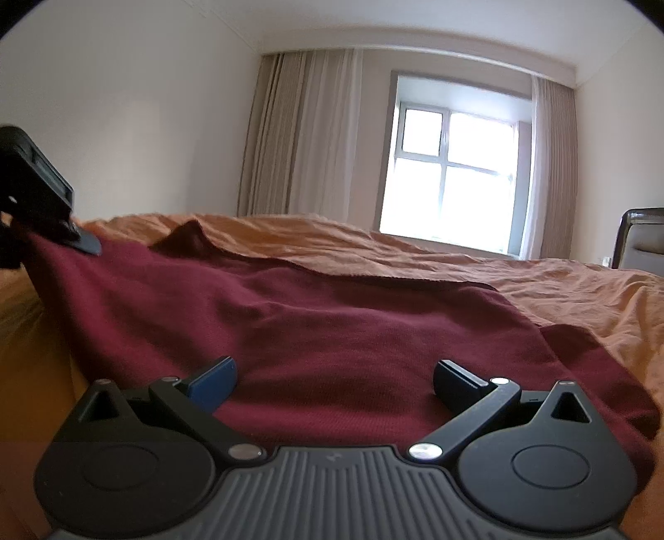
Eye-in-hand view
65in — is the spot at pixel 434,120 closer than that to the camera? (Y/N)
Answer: N.
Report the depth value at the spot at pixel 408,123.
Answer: Its depth is about 3253mm.
